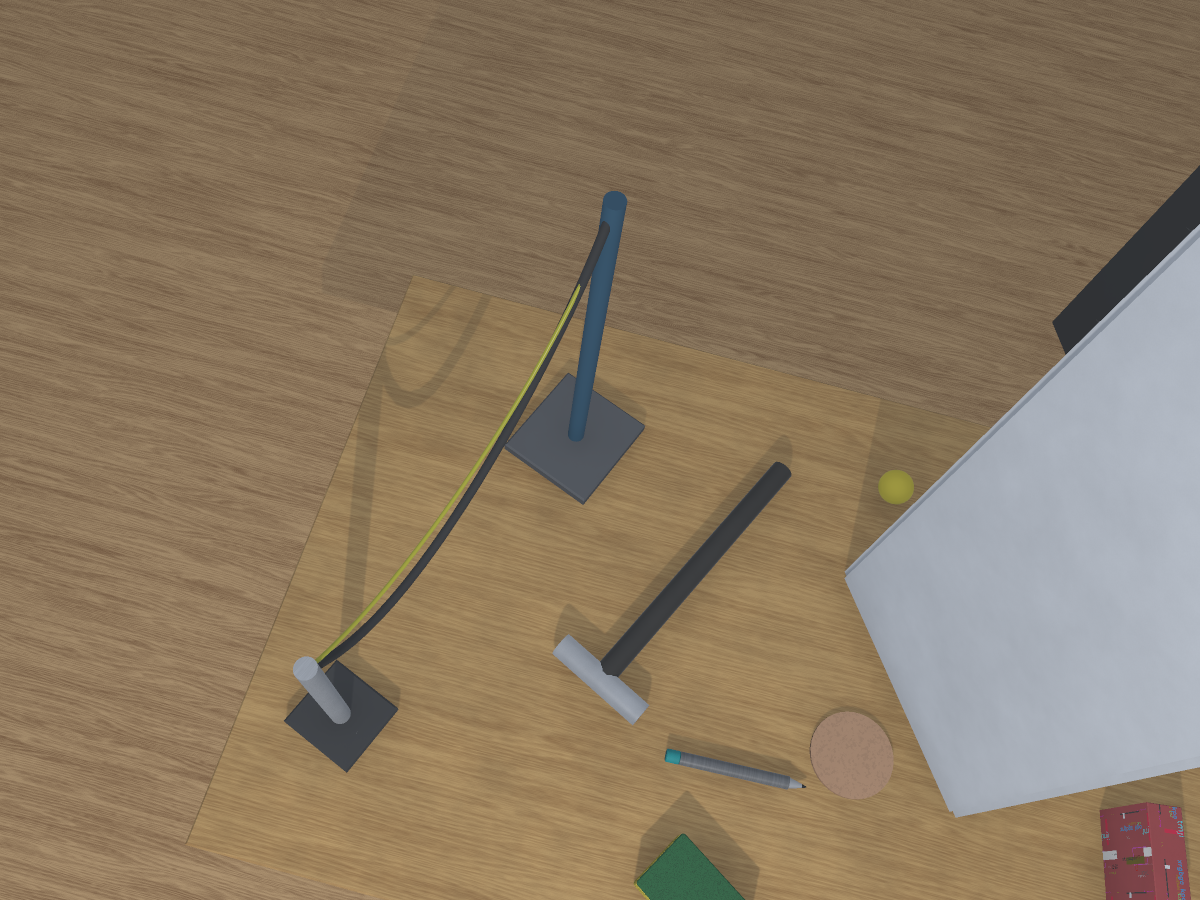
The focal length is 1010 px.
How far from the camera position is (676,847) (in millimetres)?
967

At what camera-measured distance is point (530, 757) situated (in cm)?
101.6

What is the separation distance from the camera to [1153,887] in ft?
3.085

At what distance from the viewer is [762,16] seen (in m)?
2.690

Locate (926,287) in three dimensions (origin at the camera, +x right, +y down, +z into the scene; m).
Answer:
(0.767, -0.382, 2.369)

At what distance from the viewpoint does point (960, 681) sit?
37.05 inches

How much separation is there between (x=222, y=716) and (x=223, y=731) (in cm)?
2.7

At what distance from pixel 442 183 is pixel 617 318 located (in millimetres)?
537

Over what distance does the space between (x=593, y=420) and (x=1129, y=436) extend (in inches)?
24.47

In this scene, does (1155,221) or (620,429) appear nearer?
(1155,221)

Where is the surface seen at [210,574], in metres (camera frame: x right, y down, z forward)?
(-0.745, 0.238, 1.927)

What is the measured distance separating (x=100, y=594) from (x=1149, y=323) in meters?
1.838

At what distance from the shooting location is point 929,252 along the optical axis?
2413 millimetres

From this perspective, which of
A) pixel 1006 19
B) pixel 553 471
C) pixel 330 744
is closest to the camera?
pixel 330 744

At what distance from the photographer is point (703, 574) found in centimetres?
109.3

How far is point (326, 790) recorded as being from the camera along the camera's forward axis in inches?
38.79
